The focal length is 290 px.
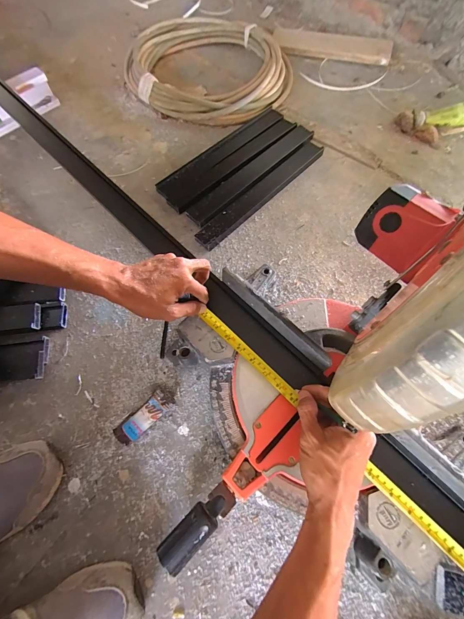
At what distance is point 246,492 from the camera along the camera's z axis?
0.37 m

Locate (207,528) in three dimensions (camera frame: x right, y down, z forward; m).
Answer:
(-0.030, 0.273, 0.358)

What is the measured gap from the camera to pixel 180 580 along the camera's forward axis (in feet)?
1.26

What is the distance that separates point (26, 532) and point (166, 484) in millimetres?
199

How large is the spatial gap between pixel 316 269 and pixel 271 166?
271 millimetres

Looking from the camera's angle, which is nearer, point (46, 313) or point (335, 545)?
point (335, 545)

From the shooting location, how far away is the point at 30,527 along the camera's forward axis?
408 mm

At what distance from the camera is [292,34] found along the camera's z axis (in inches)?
33.60

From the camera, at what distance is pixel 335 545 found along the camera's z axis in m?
0.26

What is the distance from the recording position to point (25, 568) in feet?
1.28

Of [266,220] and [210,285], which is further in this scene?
[266,220]

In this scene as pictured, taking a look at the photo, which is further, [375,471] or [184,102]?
[184,102]

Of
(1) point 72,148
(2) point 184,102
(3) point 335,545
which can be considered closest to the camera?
(3) point 335,545

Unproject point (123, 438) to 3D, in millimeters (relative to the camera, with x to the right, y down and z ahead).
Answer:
(-170, 202, 454)

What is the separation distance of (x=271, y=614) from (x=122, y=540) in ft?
0.82

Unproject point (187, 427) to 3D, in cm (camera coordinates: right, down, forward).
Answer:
(-7.0, 18.9, 46.0)

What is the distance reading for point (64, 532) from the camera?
1.333 feet

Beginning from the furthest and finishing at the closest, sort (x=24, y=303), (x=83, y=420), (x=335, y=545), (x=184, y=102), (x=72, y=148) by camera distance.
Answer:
(x=184, y=102), (x=72, y=148), (x=24, y=303), (x=83, y=420), (x=335, y=545)

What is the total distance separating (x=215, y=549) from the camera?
397 mm

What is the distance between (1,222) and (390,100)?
3.034ft

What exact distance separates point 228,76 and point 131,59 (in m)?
0.27

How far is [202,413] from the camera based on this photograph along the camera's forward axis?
468 millimetres

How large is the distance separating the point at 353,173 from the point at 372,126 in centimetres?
16.5
